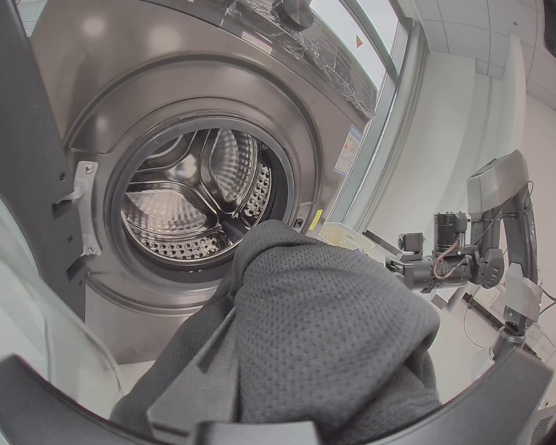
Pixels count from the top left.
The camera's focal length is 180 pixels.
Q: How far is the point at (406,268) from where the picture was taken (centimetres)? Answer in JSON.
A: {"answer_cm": 23.6}
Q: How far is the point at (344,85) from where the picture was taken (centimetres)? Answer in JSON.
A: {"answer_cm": 26.6}
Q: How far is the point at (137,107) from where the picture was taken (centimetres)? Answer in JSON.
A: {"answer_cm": 13.8}
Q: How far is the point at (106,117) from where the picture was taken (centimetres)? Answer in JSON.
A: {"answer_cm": 12.2}
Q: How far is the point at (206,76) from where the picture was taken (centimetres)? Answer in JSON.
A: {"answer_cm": 16.3}
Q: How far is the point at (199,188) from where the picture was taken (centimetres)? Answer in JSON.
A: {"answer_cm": 51.8}
